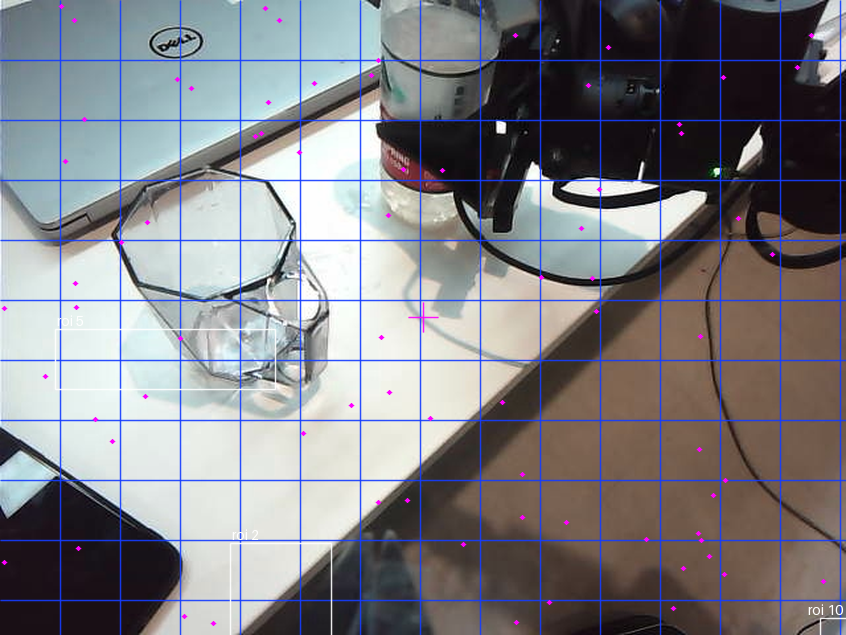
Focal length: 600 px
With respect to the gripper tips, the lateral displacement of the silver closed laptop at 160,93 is 7.7 inches left.
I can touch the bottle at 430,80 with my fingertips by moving 0.2 inches right, 1.3 inches up and 11.6 inches forward.
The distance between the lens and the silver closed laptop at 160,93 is 17.5 inches.
